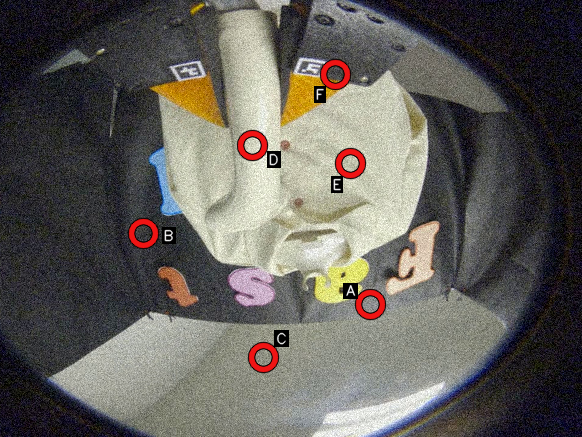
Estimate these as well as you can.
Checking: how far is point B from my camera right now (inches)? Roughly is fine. The camera sees point B at a depth of 26 inches.
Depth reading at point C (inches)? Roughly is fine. The distance between the lens and point C is 65 inches.
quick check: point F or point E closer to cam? In the comparison between point F and point E, the closer to the camera is point F.
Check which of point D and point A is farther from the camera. Of point D and point A, the more distant from the viewpoint is point A.
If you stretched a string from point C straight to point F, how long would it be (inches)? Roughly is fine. The distance separating point C and point F is roughly 95 inches.
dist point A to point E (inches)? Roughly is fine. Taking depth into account, point A and point E are 33 inches apart.
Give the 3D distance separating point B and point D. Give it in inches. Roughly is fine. The distance separating point B and point D is roughly 33 inches.
